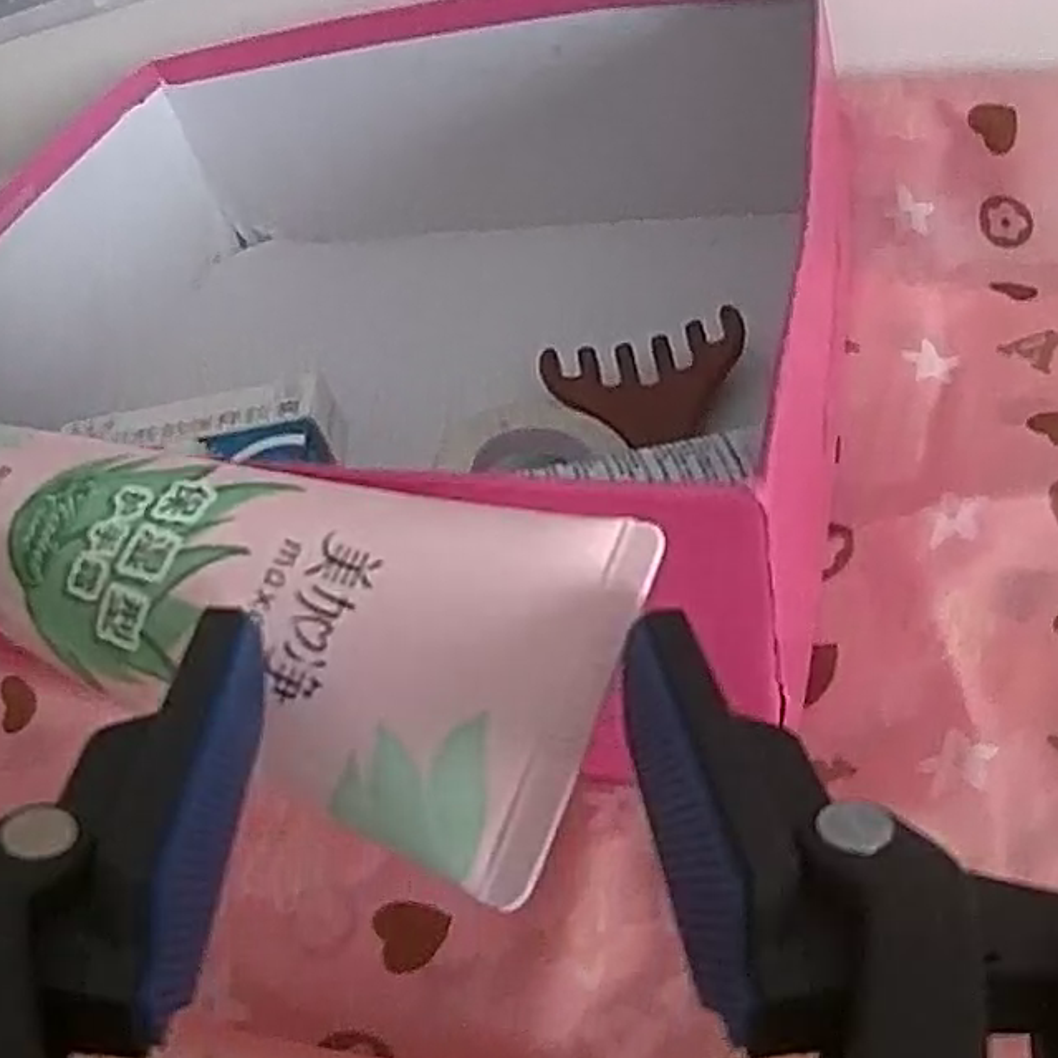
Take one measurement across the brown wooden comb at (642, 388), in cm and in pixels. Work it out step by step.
Physical size ≈ 5.4 cm
Edges: (566, 406), (735, 366)
Size in pixels = √((735 - 566)² + (406 - 366)²) = 174 px
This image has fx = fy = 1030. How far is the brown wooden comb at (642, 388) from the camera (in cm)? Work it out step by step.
Distance from the camera = focal length · physical size / size in pixels = 1030 · 5.4 / 174 = 32.0 cm
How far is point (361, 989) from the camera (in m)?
0.204
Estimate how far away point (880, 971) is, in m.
0.061
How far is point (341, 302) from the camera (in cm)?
42.3
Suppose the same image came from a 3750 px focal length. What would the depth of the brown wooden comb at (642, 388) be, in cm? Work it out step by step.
Distance from the camera = focal length · physical size / size in pixels = 3750 · 5.4 / 174 = 116.4 cm
